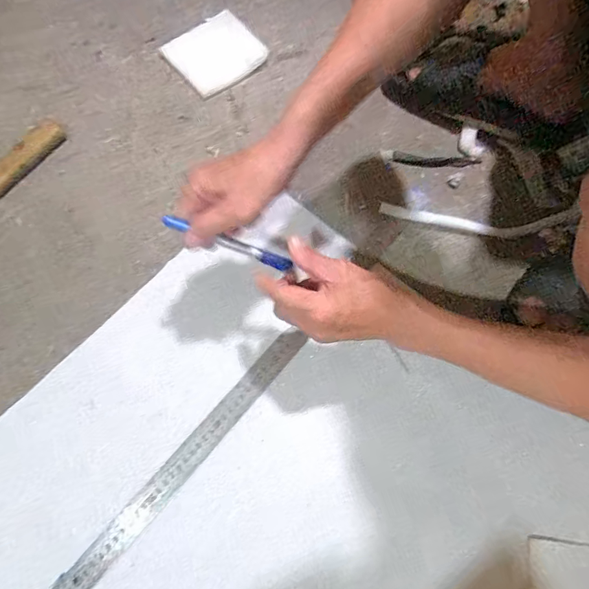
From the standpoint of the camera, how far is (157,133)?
0.57 meters

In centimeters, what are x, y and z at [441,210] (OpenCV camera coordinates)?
(20.0, -11.5, 54.2)

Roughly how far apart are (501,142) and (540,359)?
0.38m

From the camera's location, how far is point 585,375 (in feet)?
1.02

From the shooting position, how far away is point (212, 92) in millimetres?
592

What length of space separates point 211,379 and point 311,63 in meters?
0.50

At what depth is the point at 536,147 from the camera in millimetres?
555

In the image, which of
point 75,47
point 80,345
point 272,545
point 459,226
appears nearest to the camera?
point 272,545

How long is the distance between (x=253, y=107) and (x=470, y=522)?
23.73 inches

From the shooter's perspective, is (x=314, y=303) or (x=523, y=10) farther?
(x=523, y=10)

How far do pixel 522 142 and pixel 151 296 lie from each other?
549 mm

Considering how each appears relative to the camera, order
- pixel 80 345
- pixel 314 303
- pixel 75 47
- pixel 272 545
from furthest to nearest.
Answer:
pixel 75 47 → pixel 80 345 → pixel 272 545 → pixel 314 303

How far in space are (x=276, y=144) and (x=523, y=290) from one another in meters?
0.36

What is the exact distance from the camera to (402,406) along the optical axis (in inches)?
18.15

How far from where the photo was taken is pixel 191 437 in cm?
44.6

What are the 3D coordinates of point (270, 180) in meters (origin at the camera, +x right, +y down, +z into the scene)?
(-0.021, -0.099, 0.346)

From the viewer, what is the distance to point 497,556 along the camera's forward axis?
0.43 metres

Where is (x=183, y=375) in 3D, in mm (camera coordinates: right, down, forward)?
(-130, 95, 466)

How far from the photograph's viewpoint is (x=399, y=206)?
21.20 inches

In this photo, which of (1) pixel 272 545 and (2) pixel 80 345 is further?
(2) pixel 80 345

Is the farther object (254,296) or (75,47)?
(75,47)

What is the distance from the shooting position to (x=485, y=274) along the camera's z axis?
512 millimetres

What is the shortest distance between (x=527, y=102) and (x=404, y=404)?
0.44m
